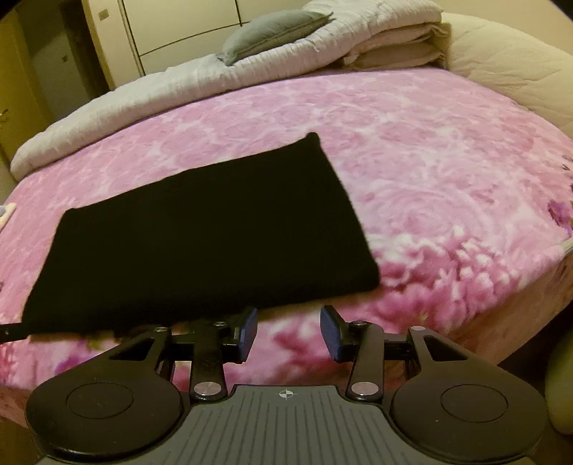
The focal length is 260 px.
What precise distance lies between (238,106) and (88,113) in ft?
2.088

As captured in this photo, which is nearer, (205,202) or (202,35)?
(205,202)

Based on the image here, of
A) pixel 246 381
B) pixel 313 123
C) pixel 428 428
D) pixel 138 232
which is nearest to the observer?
pixel 428 428

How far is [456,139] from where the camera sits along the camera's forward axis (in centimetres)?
36.1

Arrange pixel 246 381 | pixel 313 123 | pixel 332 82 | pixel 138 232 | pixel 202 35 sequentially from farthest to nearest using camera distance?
pixel 202 35 → pixel 332 82 → pixel 313 123 → pixel 138 232 → pixel 246 381

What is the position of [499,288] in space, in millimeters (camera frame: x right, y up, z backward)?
(200, -42, -180)

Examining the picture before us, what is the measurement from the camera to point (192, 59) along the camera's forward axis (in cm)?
162.8

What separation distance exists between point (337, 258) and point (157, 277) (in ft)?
0.557

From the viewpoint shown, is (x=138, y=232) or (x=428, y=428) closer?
(x=428, y=428)

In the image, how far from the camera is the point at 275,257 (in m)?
0.229

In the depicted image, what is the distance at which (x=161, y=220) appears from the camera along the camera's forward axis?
28.7 centimetres

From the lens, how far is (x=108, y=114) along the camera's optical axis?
2.161 ft

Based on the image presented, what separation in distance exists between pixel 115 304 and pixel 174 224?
0.367 feet

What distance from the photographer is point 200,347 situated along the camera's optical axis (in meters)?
0.076

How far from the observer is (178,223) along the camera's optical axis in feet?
0.913

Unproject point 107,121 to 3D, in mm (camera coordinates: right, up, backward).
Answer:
(-593, 407, -666)

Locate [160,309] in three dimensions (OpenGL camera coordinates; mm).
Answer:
(-110, -60, -211)

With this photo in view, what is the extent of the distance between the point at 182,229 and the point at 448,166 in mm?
356

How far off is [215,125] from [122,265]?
425 mm

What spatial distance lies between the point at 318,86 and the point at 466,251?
0.614 meters

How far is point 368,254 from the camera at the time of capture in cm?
21.8

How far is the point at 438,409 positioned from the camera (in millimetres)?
43
